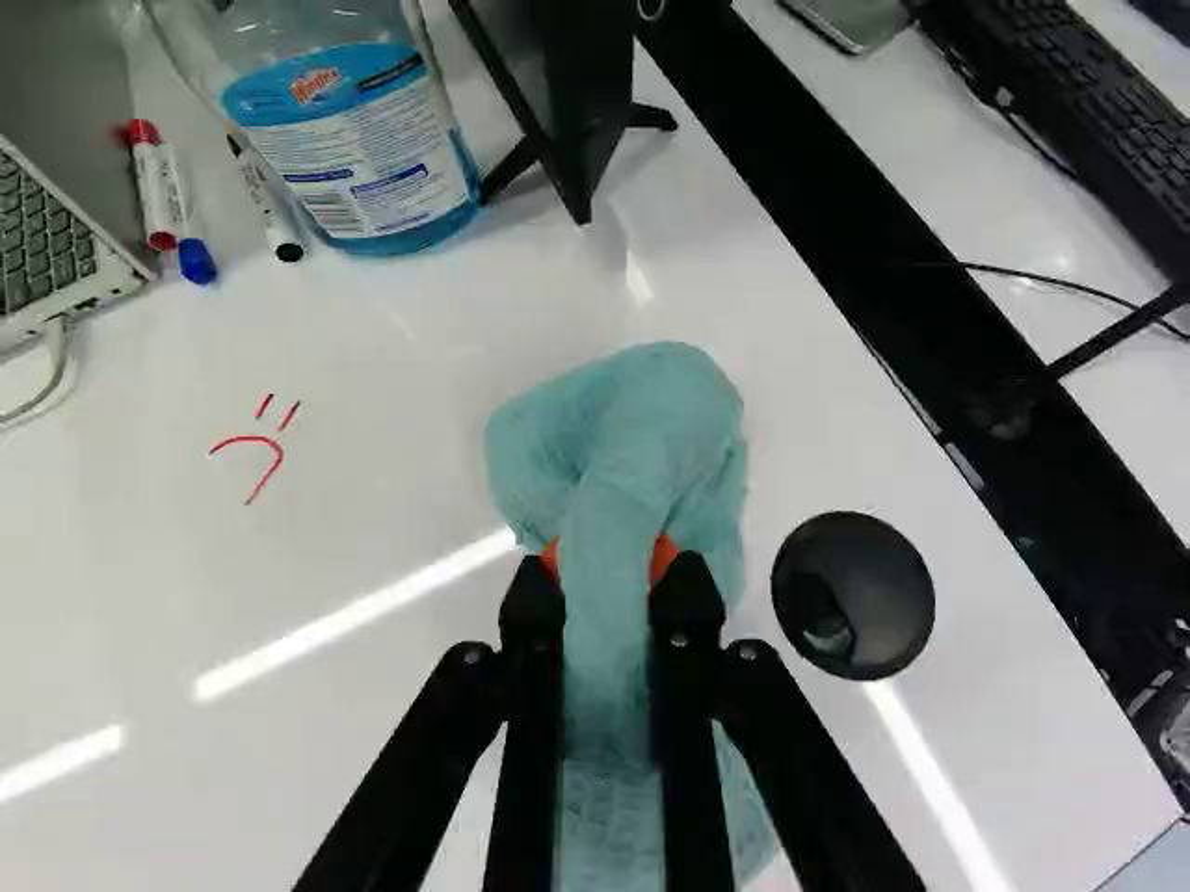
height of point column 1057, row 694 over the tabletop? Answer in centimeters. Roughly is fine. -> 0cm
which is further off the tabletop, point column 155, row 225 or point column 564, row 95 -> point column 564, row 95
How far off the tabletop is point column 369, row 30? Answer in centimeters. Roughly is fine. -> 12cm
